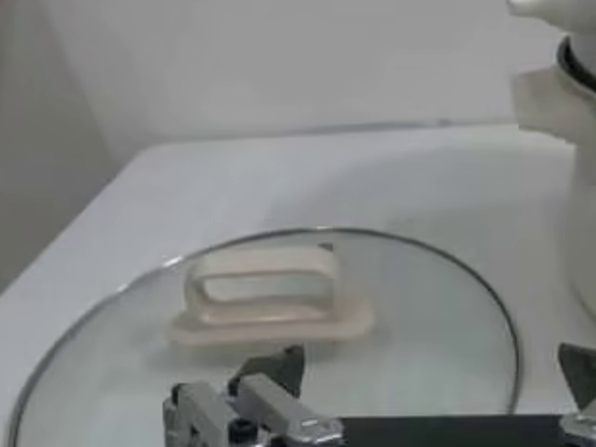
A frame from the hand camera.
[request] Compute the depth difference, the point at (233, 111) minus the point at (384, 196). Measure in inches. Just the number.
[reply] 6.4
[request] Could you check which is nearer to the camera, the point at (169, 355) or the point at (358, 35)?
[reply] point at (169, 355)
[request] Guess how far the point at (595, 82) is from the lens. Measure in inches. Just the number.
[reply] 12.1
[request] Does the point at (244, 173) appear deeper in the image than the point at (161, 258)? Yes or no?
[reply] Yes
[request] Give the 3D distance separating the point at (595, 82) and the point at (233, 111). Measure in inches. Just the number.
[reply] 18.7
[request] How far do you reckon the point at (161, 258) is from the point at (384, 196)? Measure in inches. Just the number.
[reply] 7.6
